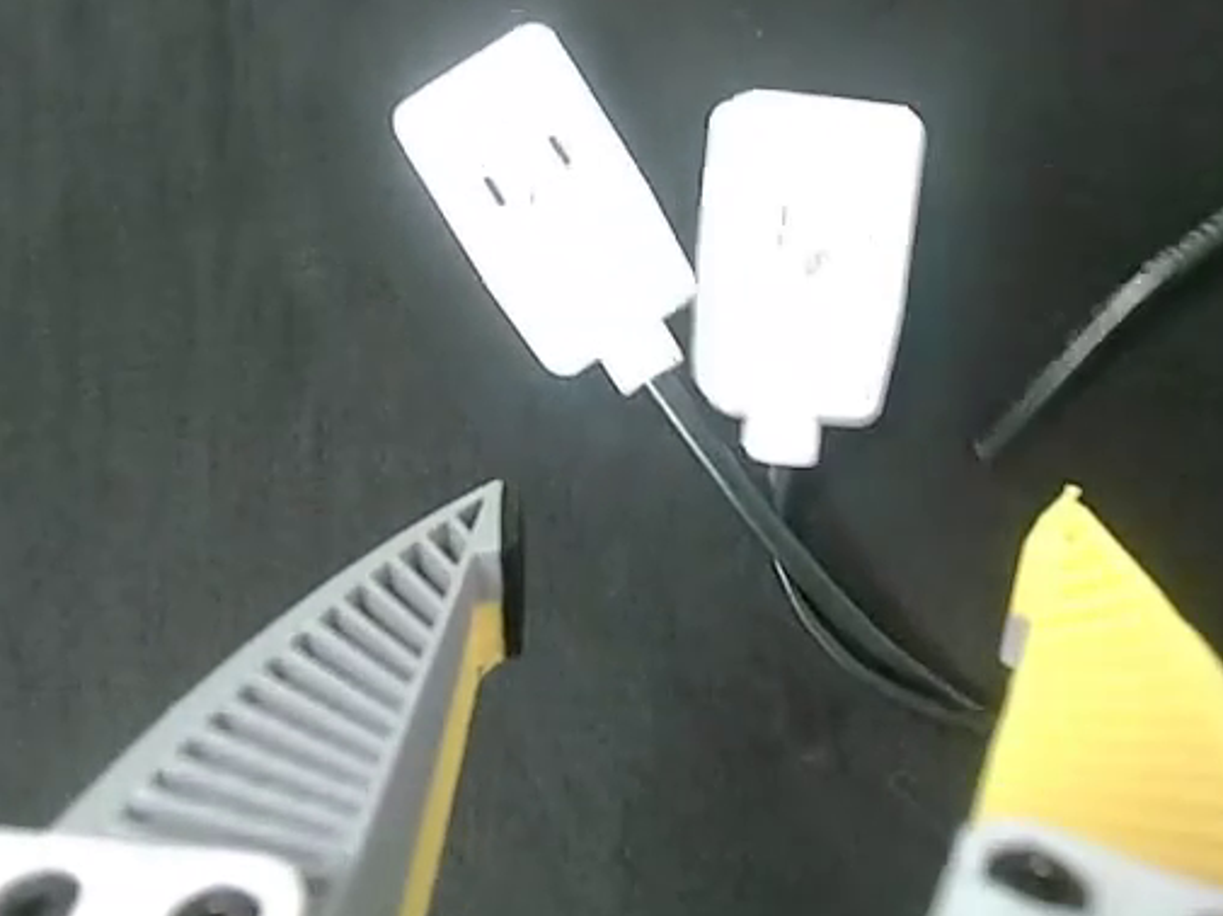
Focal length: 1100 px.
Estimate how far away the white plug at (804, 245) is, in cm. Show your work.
Real span: about 5.5 cm
Endpoints: (780, 463), (821, 97)
Span in pixels = sqrt((821 - 780)^2 + (463 - 97)^2) = 368 px
Distance from the camera = focal length * real span / span in pixels = 1100 * 5.5 / 368 = 16.4 cm
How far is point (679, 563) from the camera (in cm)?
18.6
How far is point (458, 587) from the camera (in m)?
0.108
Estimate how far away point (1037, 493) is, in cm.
18.4
